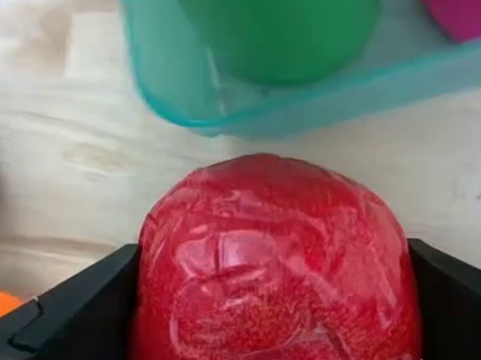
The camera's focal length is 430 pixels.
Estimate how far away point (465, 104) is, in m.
0.156
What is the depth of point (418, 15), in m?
0.159
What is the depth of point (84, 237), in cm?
18.6
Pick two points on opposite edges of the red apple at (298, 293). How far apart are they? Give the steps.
Physical span ≈ 5.7 cm
Endpoints: (139, 293), (414, 293)
Apparent span = 414 − 139 = 275 px
